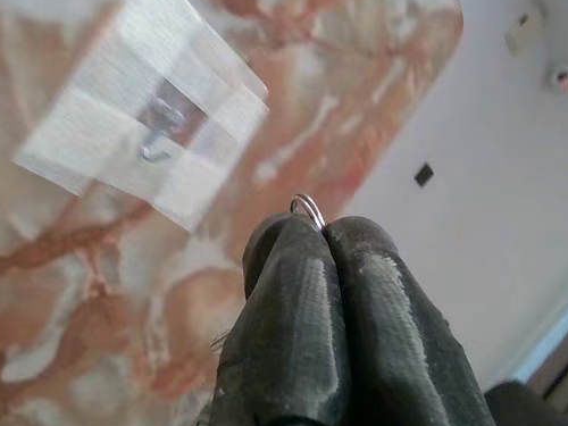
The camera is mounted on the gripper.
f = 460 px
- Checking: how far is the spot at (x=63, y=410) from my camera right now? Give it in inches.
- approximately 10.6 in
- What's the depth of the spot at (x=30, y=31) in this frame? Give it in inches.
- approximately 7.0 in
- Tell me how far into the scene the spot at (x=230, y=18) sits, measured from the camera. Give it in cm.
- approximately 23.4 cm
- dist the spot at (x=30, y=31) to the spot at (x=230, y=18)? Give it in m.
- approximately 0.096 m
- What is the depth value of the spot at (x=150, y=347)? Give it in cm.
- approximately 29.6 cm
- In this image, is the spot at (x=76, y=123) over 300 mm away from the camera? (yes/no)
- no
